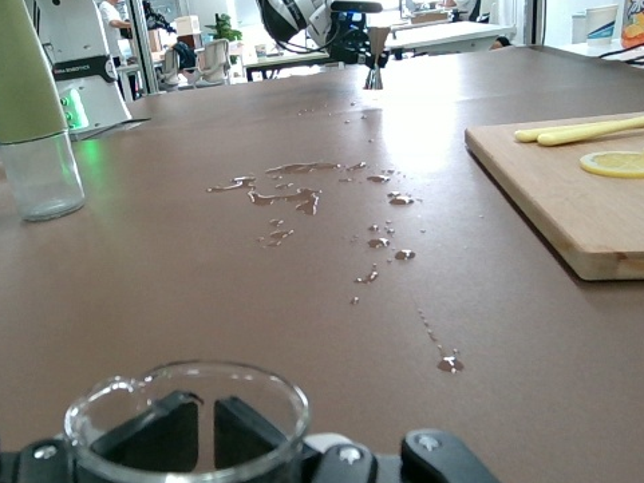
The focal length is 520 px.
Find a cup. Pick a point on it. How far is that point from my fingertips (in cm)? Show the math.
Where the fingertips would meet: at (211, 407), depth ≈ 16.4 cm
Cup: at (186, 450), depth ≈ 13.3 cm
Ahead = object depth - fingertip depth = 13.3 - 16.4 = -3.1 cm
Right of the fingertips ≈ -0.4 cm
Down from the fingertips ≈ 0.0 cm
Straight-line distance = √(ahead² + right² + down²) = √((-3.1)² + (-0.4)² + 0.0²) = 3.1 cm
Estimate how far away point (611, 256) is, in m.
0.264
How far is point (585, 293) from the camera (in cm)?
26.5
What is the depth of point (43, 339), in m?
0.306
